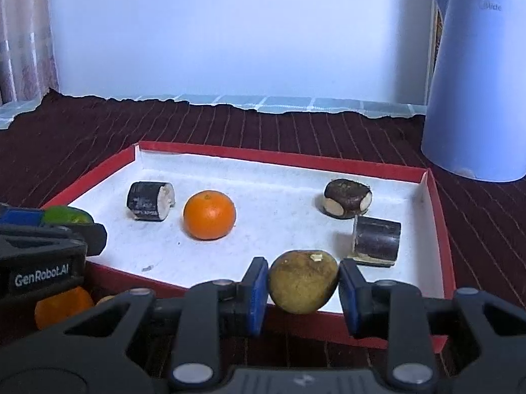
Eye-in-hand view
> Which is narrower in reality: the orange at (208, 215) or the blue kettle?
the orange
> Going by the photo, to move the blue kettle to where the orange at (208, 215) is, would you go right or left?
left
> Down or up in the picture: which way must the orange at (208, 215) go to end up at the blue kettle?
up
